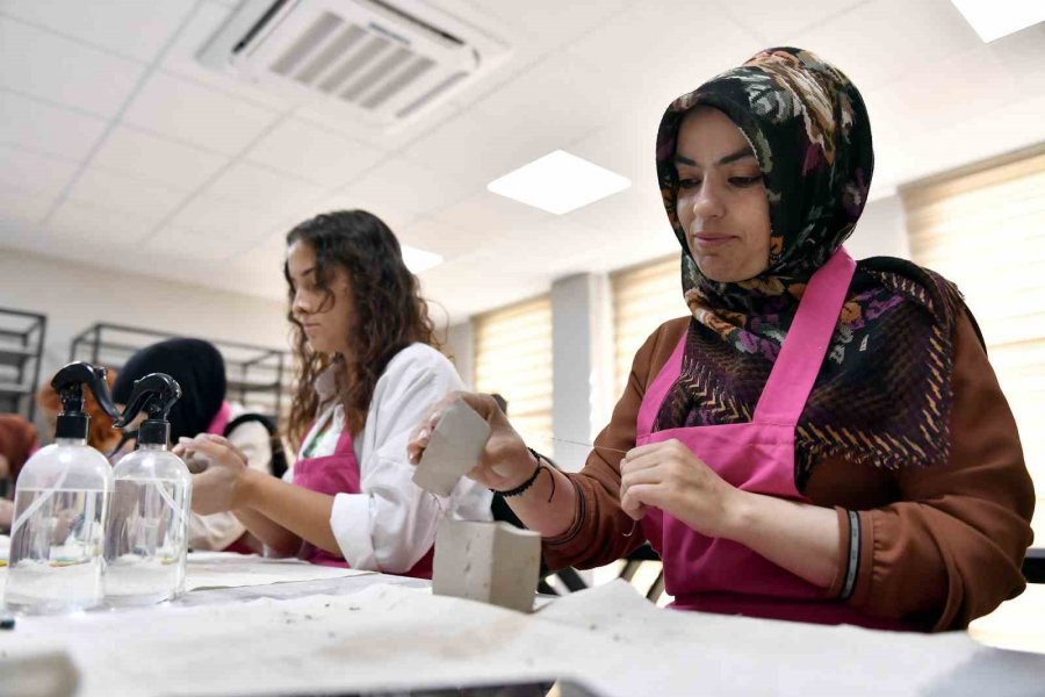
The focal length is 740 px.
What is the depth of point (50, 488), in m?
0.682
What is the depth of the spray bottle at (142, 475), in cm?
77.8
